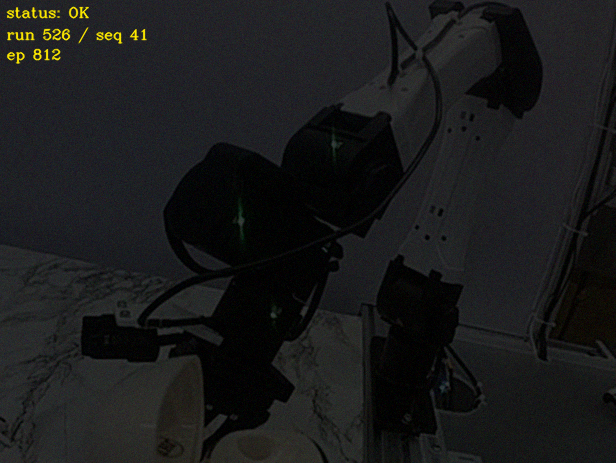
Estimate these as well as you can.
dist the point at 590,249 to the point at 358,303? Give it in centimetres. 213.8 cm
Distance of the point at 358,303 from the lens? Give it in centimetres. 79.8 cm
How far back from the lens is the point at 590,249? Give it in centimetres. 241.8 cm
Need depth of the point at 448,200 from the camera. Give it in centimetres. 51.4 cm
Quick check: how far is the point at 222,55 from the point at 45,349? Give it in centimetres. 47.3 cm
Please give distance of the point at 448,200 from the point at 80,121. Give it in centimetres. 58.3 cm
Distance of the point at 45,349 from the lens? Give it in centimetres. 51.1 cm
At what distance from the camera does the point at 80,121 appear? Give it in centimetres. 76.4 cm
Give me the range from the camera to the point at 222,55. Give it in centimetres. 72.2 cm
